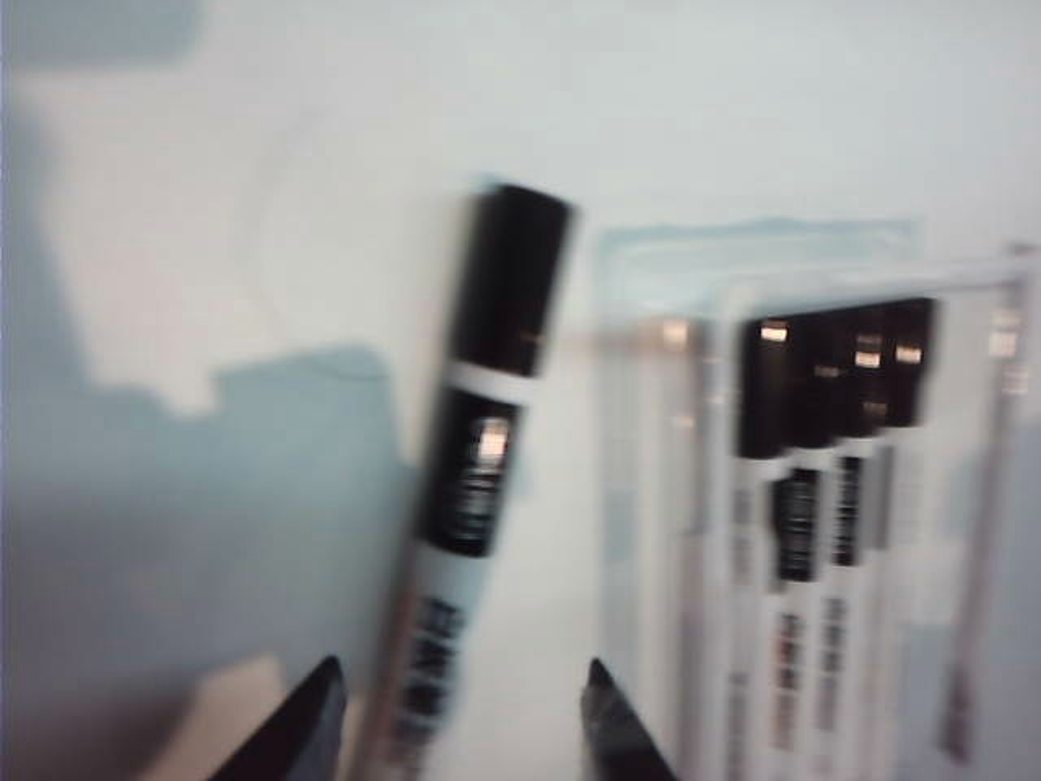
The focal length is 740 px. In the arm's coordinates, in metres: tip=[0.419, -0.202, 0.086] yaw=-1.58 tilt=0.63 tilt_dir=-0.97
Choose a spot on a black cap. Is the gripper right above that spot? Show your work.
Black cap: pixel (522, 223)
Going straight down, the gripper lands at: (355, 568)
Offset right in the image ≈ 0.023 m
Offset up in the image ≈ 0.060 m
Image right, in the arm's axes = (cos(yaw), sin(yaw)) = (cos(-1.58), sin(-1.58)) = (-0.009, -1.000)
Image up, in the arm's axes = (-sin(yaw), cos(yaw)) = (1.000, -0.009)
Move = offset right · image right + offset up · image up = 0.023 · (-0.009, -1.000) + 0.060 · (1.000, -0.009) = (0.060, -0.024) m
New position = tip + move = (0.419, -0.202) + (0.060, -0.024) = (0.479, -0.226) m
Length of the move = √(0.060² + (-0.024)²) = 0.065 m
Lined up (within 0.02 m)? 0.065 ≥ 0.02, so no
